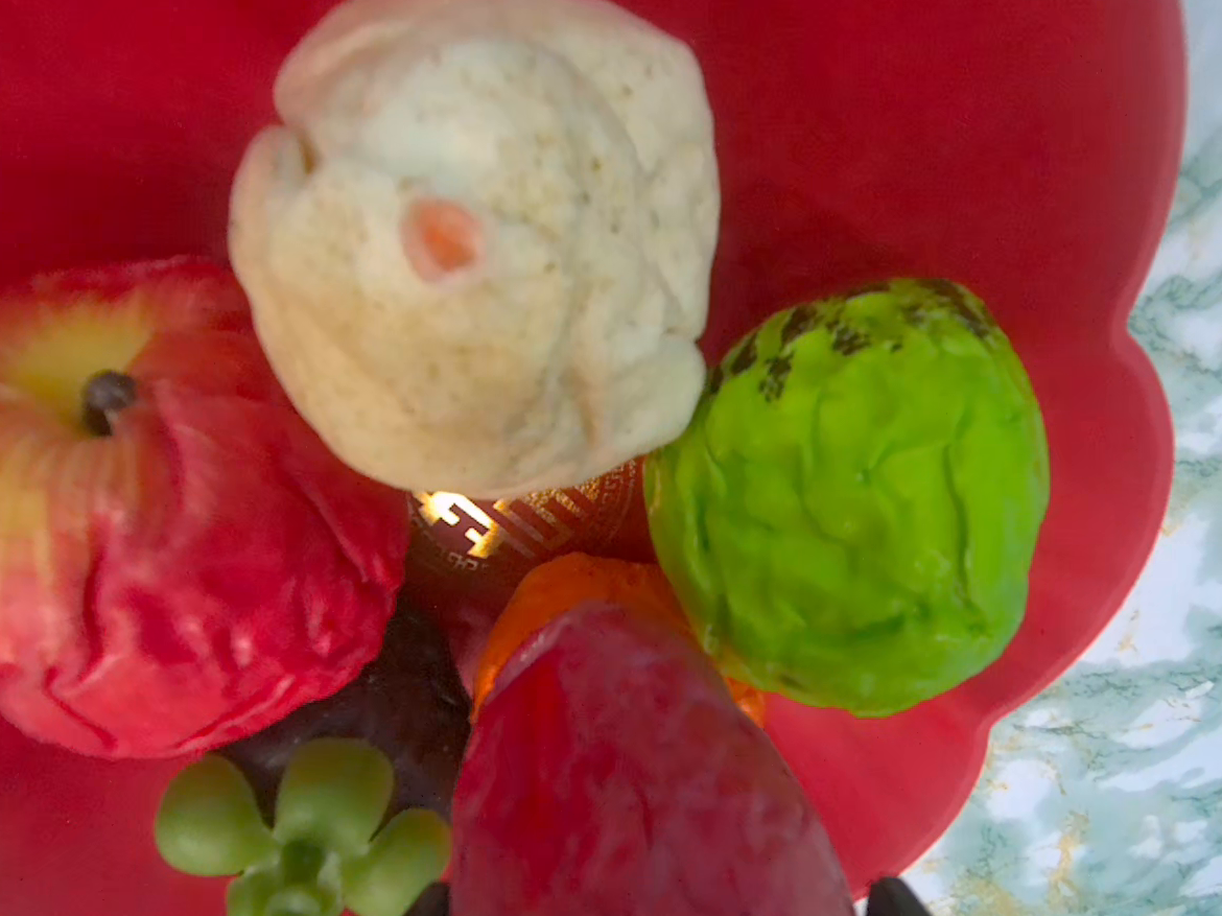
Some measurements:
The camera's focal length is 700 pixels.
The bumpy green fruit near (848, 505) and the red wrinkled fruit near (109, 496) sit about 4 inches from each other.
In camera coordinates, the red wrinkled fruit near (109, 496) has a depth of 3 inches.
